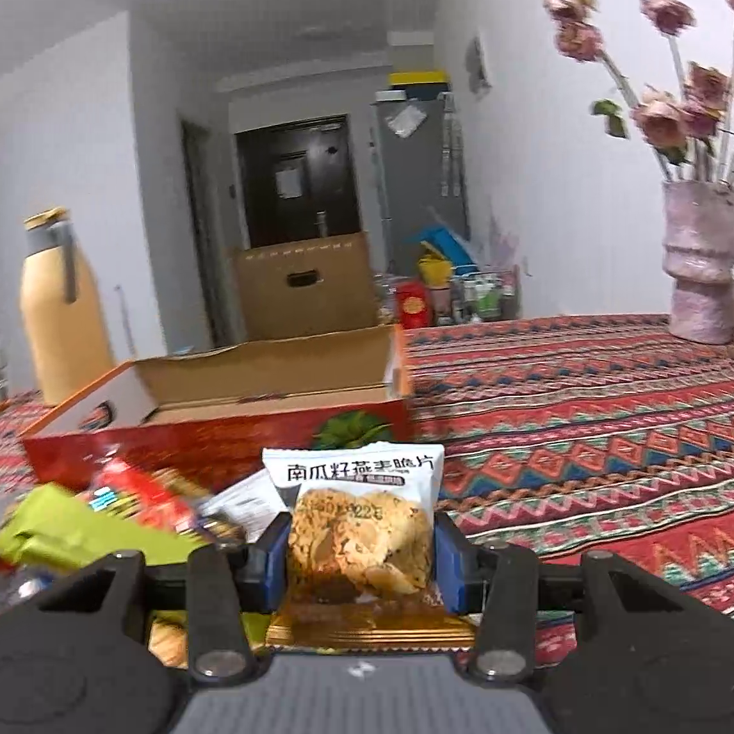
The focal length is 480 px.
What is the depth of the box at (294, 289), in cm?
131.7
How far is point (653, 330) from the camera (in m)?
0.65
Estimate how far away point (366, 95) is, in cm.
405.5
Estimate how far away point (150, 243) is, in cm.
263.5
